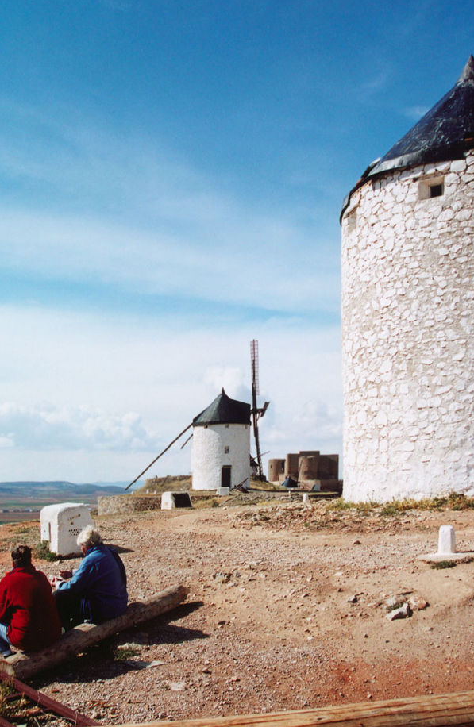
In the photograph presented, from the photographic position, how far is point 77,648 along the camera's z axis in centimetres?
610

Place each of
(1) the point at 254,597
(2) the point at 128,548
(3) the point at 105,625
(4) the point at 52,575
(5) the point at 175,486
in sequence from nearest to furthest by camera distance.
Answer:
(3) the point at 105,625
(1) the point at 254,597
(4) the point at 52,575
(2) the point at 128,548
(5) the point at 175,486

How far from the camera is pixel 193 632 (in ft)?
22.8

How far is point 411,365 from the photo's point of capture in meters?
13.3

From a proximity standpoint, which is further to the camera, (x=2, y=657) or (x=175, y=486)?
(x=175, y=486)

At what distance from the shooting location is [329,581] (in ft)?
26.3

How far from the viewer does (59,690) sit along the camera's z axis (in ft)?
17.9

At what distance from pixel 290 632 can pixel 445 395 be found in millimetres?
7447

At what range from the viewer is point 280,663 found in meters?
5.91

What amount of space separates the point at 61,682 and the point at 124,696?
765mm

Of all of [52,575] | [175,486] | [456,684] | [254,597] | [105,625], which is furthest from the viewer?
[175,486]

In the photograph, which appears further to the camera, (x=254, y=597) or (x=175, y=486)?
(x=175, y=486)

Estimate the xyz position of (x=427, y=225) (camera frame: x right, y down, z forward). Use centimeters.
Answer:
(405, -294, 1329)

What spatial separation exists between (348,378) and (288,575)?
7409 mm

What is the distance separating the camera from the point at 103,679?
569 cm

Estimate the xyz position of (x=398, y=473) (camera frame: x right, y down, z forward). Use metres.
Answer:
(3.43, 2.34, 13.36)

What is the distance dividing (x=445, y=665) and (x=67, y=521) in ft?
25.9

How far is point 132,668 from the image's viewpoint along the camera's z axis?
5983 mm

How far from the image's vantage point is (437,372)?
12920 millimetres

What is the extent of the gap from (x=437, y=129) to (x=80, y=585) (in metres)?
12.1

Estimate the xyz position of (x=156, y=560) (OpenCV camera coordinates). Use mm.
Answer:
(-1358, 3341, 10622)

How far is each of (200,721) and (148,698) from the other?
1765mm

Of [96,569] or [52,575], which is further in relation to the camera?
[52,575]
